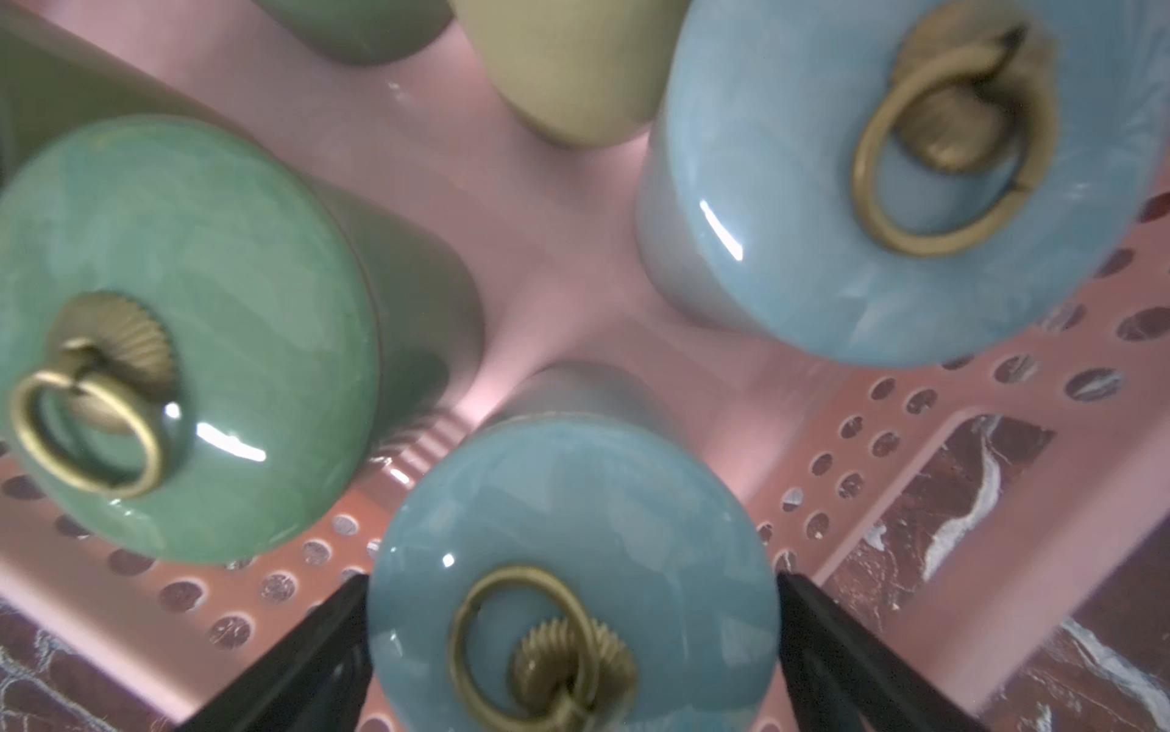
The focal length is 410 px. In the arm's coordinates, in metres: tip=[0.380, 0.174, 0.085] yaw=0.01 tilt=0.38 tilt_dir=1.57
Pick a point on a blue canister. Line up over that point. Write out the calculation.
Blue canister: at (567, 532)
Spot straight below the gripper: (577, 595)
Error right in the picture ~ -0.002 m
Error up in the picture ~ 0.025 m
Picture right, in the arm's axes = (cos(yaw), sin(yaw)) = (cos(0.01), sin(0.01)) = (1.000, 0.010)
Picture up, in the arm's axes = (-sin(yaw), cos(yaw)) = (-0.010, 1.000)
Move = error right * picture right + error up * picture up = -0.002 * (1.000, 0.010) + 0.025 * (-0.010, 1.000) = (-0.002, 0.025) m
New position = tip + move = (0.380, 0.174) + (-0.002, 0.025) = (0.378, 0.199) m
Distance to move = sqrt((-0.002)**2 + 0.025**2) = 0.025 m
Lined up to begin with (within 0.02 m)? 0.025 >= 0.02, so no
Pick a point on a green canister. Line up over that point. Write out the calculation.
Green canister: at (233, 321)
Spot straight below the gripper: (577, 595)
Error right in the picture ~ -0.057 m
Error up in the picture ~ 0.059 m
Picture right, in the arm's axes = (cos(yaw), sin(yaw)) = (cos(0.01), sin(0.01)) = (1.000, 0.010)
Picture up, in the arm's axes = (-sin(yaw), cos(yaw)) = (-0.010, 1.000)
Move = error right * picture right + error up * picture up = -0.057 * (1.000, 0.010) + 0.059 * (-0.010, 1.000) = (-0.058, 0.058) m
New position = tip + move = (0.380, 0.174) + (-0.058, 0.058) = (0.322, 0.232) m
Distance to move = sqrt((-0.058)**2 + 0.058**2) = 0.082 m
Lined up to begin with (within 0.02 m)? 0.082 >= 0.02, so no
